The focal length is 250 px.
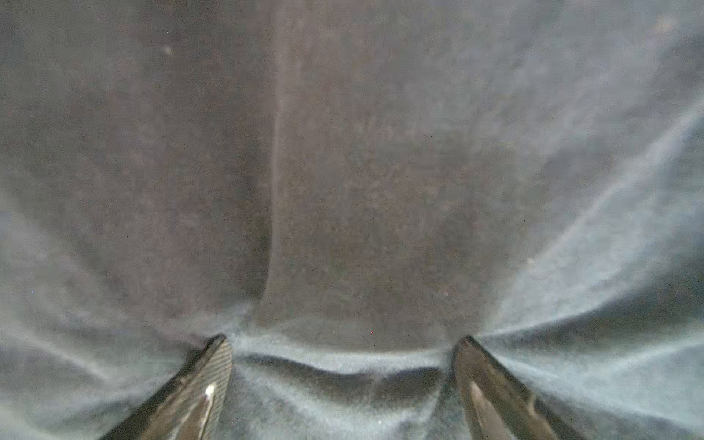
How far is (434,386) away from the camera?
105 mm

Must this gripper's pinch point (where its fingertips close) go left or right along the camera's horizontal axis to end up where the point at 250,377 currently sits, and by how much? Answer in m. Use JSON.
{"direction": "left", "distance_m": 0.037}

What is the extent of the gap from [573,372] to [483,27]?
12.2 centimetres

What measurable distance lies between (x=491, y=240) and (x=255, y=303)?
0.086 m

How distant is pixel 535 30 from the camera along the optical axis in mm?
64

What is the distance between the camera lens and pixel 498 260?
0.276 ft

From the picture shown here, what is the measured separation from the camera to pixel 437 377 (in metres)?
0.104

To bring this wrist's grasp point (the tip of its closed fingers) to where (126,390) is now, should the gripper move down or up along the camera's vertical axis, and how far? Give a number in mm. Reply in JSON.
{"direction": "down", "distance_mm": 19}

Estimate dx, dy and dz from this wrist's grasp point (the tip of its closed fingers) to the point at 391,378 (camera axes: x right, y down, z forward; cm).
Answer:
(2.1, 1.6, 1.1)

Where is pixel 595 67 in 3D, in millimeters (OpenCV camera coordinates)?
(68, -36, 66)

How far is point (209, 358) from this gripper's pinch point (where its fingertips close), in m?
0.045

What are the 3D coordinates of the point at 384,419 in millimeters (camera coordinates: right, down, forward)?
(18, 85, 108)

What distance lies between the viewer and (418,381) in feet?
0.344

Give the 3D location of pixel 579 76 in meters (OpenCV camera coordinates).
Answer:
(0.064, -0.034, 0.067)

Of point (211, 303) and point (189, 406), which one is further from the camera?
point (211, 303)

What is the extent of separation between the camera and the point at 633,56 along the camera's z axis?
2.53 inches

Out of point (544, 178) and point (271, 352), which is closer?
point (544, 178)

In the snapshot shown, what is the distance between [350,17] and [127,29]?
5.8 centimetres

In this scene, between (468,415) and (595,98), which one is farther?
(468,415)

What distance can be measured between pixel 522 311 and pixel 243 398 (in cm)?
11.7

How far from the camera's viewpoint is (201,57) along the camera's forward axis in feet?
0.221

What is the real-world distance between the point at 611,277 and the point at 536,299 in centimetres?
2.5

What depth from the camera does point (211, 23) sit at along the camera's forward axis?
0.064 meters

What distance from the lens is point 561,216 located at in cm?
7.8

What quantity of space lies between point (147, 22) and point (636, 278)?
169 mm
